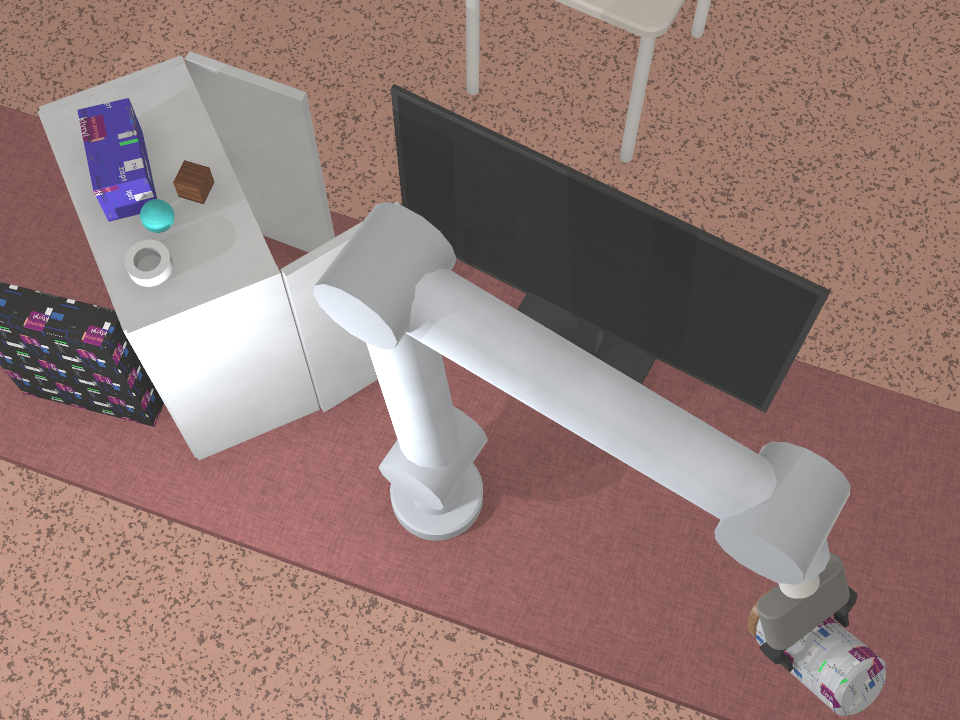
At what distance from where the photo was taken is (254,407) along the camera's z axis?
184.4 cm

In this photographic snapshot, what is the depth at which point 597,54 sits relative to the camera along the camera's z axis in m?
3.02

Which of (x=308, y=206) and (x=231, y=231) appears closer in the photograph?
(x=231, y=231)

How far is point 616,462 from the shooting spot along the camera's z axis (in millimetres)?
1917

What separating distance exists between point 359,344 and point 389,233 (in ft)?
1.82

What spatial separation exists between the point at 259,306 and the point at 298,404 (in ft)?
1.06

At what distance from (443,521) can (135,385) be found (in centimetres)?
46.4

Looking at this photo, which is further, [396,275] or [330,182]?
[330,182]

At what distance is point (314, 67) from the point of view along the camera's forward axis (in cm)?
299.8

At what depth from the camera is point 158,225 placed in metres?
1.55

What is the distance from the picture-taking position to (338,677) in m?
2.44

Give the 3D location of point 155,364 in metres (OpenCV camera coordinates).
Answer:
(-0.396, 0.005, 1.616)

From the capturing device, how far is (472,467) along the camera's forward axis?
187.6 centimetres

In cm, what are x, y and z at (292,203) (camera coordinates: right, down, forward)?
(-27.3, -22.8, 192.5)

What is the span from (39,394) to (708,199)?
1.52m

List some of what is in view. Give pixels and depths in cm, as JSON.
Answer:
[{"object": "box", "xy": [73, 355], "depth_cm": 174.3}]

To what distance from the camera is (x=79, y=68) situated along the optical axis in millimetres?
2996

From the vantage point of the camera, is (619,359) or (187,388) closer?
(187,388)
